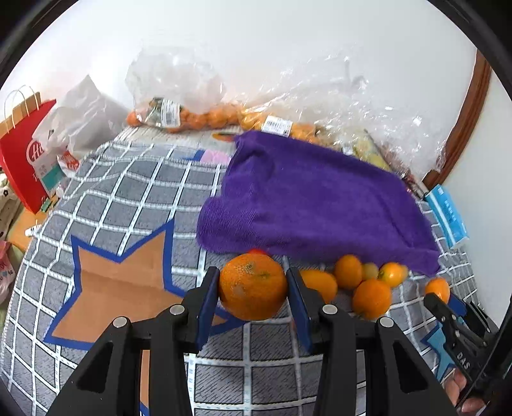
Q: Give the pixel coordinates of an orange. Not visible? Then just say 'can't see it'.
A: 253,286
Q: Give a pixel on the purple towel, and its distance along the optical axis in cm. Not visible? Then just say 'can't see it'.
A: 314,198, 26.8 cm
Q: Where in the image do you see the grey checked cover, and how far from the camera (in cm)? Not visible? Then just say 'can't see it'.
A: 134,192, 21.0 cm
